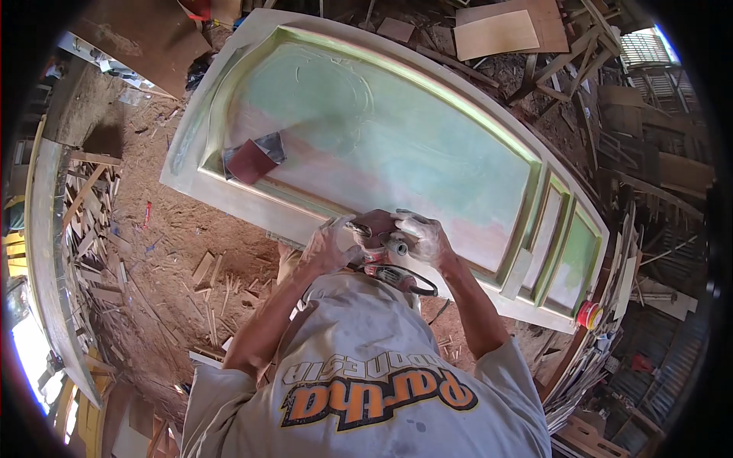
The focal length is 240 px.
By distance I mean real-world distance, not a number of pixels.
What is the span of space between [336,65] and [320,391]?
2.671ft

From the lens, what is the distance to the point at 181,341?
1355mm

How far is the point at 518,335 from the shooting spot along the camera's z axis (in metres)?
1.85

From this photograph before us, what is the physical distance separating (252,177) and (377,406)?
1.965ft

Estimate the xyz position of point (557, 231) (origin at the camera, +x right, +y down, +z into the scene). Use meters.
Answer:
(0.913, -0.032, 0.827)

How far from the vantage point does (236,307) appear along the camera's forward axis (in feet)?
4.62

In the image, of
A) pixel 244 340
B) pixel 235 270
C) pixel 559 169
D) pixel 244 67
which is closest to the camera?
pixel 244 340

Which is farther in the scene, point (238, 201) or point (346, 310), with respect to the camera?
point (238, 201)

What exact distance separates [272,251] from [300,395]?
1300 millimetres

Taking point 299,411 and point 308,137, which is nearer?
point 299,411

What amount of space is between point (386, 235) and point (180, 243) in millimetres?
1509

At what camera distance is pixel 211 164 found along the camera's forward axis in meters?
0.59

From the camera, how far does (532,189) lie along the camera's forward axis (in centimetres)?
76.7

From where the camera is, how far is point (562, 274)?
0.92m

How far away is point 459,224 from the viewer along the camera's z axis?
0.75m

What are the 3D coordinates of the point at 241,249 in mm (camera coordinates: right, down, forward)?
(-775, 67, 1352)

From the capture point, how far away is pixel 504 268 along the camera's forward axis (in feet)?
2.64

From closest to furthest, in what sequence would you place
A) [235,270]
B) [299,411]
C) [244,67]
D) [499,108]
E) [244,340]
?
[299,411], [244,340], [244,67], [499,108], [235,270]

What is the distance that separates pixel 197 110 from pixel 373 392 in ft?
2.84

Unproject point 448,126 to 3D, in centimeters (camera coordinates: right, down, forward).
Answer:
(28.4, -37.7, 68.6)

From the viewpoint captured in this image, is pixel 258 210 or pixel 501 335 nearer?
pixel 501 335

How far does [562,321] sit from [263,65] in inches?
73.06

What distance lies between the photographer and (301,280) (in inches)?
17.67
